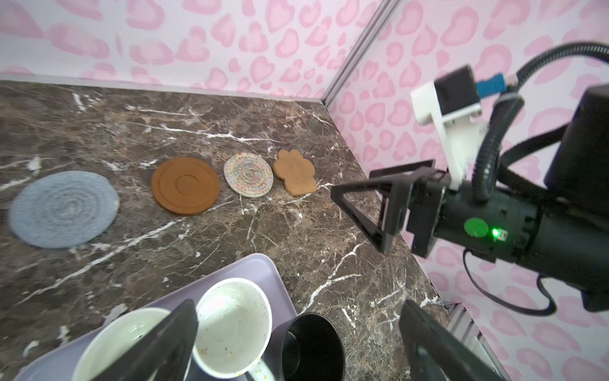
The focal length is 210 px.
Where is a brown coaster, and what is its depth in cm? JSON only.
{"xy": [185, 180], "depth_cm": 38.2}
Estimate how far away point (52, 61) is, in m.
0.373
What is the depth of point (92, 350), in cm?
17.6
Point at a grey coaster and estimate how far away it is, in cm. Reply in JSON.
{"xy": [64, 209], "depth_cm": 28.7}
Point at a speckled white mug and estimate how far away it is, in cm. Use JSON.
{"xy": [233, 307], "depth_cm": 31.9}
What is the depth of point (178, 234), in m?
0.343
